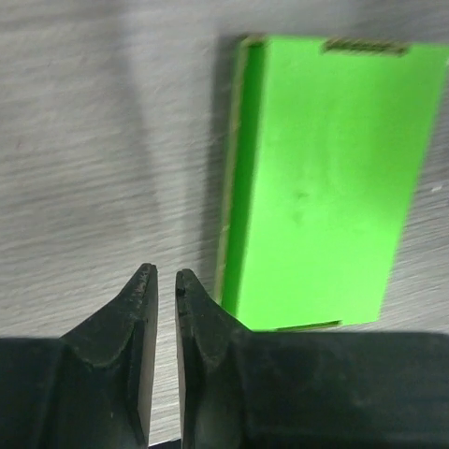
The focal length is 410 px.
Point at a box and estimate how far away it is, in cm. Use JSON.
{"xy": [338, 97], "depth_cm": 15.0}
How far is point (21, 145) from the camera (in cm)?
15.7
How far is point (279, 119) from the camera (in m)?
0.149
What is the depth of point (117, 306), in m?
0.100
